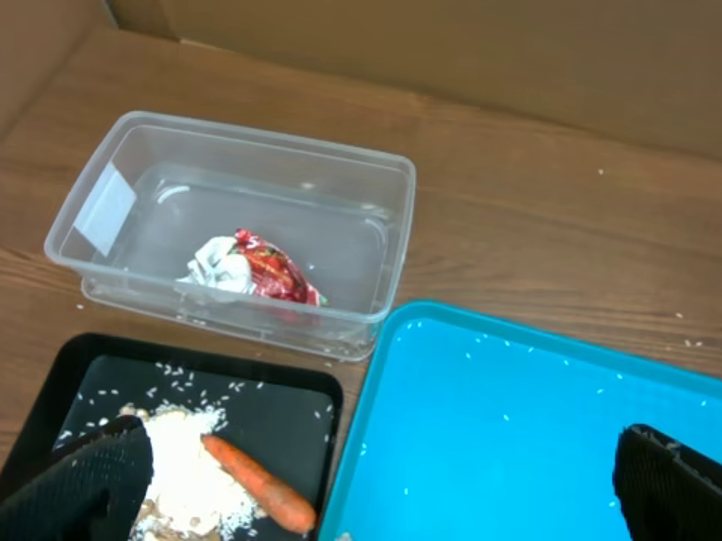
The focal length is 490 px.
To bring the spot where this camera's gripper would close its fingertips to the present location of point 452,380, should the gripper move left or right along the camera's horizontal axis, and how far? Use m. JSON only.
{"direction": "right", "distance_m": 0.089}

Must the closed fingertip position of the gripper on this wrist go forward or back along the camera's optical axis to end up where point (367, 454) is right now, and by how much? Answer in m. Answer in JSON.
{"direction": "forward", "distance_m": 0.364}

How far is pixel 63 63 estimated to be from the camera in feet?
2.314

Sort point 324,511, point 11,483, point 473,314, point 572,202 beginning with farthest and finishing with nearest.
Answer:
point 572,202 > point 473,314 > point 324,511 > point 11,483

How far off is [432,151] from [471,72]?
11.8 cm

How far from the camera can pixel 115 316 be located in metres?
0.527

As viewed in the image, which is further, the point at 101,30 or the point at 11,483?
the point at 101,30

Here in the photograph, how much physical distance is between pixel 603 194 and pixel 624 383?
0.824ft

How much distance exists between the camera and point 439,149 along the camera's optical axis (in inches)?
25.41

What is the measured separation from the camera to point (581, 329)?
0.527 metres

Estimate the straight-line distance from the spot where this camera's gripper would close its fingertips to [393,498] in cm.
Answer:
38.8

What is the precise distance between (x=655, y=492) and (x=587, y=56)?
0.620 metres

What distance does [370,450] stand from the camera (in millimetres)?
461

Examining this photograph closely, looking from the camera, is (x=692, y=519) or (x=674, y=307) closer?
(x=692, y=519)

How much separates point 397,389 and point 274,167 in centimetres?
27.6

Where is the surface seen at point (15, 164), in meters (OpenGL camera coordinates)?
(-0.427, 0.131, -0.620)

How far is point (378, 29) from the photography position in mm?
630

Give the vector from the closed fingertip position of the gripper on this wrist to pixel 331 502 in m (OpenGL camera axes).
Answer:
(-0.029, -0.169, -0.331)

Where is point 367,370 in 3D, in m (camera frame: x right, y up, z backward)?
(0.007, -0.101, -0.491)

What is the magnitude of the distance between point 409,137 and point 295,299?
287 millimetres

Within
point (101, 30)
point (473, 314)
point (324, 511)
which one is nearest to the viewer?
point (324, 511)

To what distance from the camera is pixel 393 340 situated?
51.3 centimetres

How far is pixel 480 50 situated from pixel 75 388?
0.598 metres

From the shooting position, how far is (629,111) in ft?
2.043

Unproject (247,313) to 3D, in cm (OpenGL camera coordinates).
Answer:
(-10.7, -4.1, -46.9)

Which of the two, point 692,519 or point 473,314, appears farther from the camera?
point 473,314

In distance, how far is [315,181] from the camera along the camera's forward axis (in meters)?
0.552
